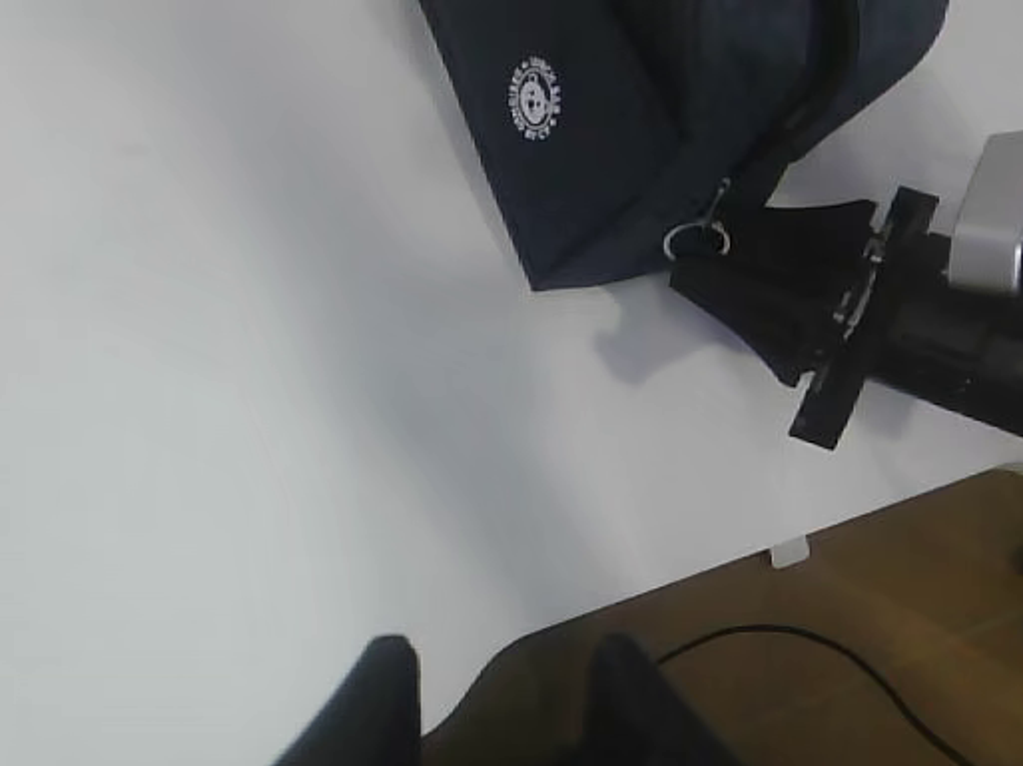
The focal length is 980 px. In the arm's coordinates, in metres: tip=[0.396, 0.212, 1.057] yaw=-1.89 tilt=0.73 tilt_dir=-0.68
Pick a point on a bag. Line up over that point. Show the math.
Bag: pixel (621, 114)
Going straight down, the gripper lands at: (255, 737)
Gap right in the image ≈ 0.117 m
Gap up in the image ≈ 0.249 m
Image right, in the arm's axes = (cos(yaw), sin(yaw)) = (cos(-1.89), sin(-1.89)) = (-0.314, -0.949)
Image up, in the arm's axes = (-sin(yaw), cos(yaw)) = (0.949, -0.314)
Move = gap right × image right + gap up × image up = 0.117 × (-0.314, -0.949) + 0.249 × (0.949, -0.314) = (0.200, -0.189) m
New position = tip + move = (0.396, 0.212) + (0.200, -0.189) = (0.596, 0.023) m
Length of the move = √(0.200² + (-0.189)²) = 0.275 m
Lined up before moving (within 0.02 m)? 0.275 ≥ 0.02, so no
